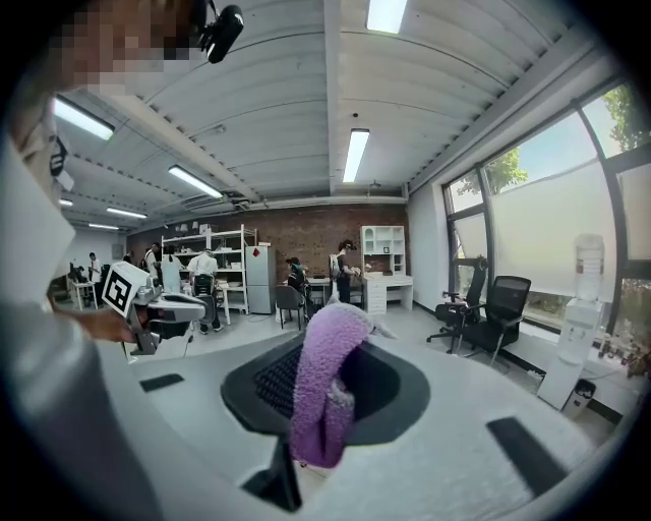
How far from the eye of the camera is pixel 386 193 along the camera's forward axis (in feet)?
12.088

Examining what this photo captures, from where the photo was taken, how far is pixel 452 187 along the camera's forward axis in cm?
233.1

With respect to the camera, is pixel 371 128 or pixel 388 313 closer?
pixel 371 128

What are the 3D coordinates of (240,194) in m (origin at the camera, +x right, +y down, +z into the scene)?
(-2.185, -1.565, 3.415)

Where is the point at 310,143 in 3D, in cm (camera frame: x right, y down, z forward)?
(-24.7, -169.1, 198.7)

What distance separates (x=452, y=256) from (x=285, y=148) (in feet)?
11.474

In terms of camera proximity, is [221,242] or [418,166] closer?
[418,166]

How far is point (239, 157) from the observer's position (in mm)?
2070

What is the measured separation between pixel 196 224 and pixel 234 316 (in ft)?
8.594

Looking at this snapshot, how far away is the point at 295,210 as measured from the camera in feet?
12.404

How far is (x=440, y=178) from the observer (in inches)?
89.75

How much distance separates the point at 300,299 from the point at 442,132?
3331 mm

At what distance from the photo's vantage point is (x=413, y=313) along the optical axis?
283.7cm

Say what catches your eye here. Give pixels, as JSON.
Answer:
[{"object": "cloth", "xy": [326, 346]}]

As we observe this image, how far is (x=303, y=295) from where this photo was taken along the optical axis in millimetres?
2460

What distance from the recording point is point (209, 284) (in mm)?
2124

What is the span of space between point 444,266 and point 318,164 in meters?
3.036

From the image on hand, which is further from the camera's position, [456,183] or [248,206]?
[248,206]
